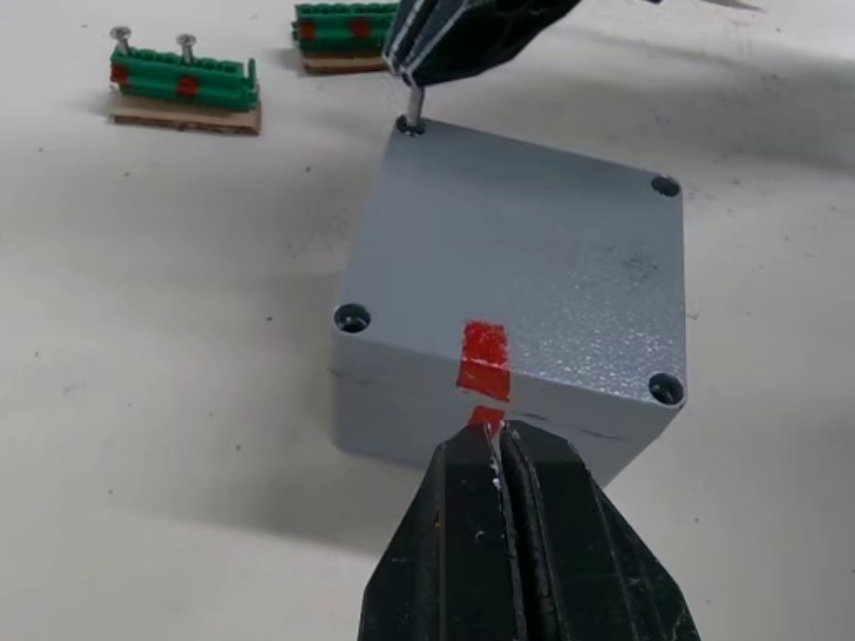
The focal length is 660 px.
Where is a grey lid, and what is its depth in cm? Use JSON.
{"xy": [542, 261], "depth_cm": 14.6}
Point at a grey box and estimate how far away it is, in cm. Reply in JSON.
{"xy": [402, 417], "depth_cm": 15.3}
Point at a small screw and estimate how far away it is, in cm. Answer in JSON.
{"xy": [414, 110], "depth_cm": 15.8}
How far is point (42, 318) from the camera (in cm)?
18.3
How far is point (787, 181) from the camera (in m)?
0.259
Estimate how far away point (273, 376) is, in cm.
18.3
